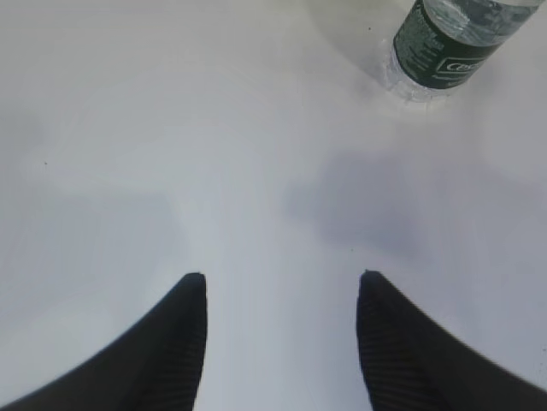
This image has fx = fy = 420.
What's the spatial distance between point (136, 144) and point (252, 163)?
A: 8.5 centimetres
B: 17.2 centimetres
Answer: A
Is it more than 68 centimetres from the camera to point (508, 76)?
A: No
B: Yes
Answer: A
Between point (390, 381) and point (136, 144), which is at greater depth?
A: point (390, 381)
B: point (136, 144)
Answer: B
